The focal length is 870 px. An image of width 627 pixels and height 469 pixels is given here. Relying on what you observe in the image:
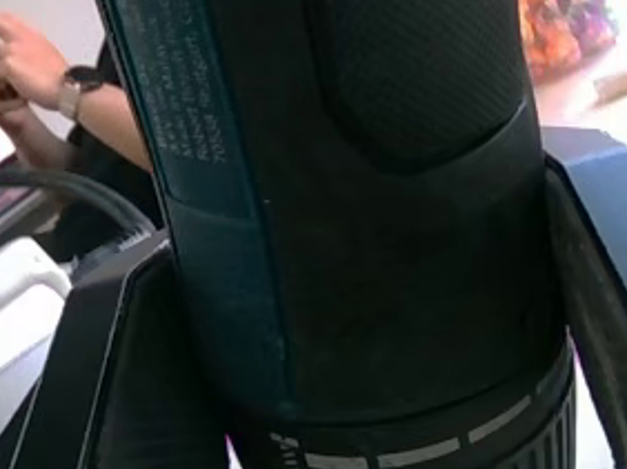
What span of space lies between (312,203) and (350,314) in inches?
0.43

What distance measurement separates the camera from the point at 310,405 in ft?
0.261

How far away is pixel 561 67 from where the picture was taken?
0.546 metres

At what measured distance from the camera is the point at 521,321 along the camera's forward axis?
0.080 meters

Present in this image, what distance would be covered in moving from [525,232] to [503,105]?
1.2 centimetres

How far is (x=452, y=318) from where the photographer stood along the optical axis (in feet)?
0.251

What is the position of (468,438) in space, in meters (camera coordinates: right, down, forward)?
(0.014, 0.019, 0.081)

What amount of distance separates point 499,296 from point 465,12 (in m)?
0.026

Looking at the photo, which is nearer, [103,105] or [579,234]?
[579,234]

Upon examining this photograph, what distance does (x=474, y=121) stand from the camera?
7.1 cm

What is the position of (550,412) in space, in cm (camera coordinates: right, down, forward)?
(2.2, 1.7, 8.5)

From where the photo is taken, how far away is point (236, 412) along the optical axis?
85 mm

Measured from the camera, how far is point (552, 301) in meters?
0.082

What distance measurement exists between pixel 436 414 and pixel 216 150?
31mm

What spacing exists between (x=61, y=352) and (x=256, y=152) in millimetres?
25

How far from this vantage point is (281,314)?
7.5 centimetres

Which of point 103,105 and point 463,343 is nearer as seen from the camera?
point 463,343

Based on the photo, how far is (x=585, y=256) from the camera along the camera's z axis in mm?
71

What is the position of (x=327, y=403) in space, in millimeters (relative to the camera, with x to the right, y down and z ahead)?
(1, 15, 79)

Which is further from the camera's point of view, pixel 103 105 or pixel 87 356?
pixel 103 105

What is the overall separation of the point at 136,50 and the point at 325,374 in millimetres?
32
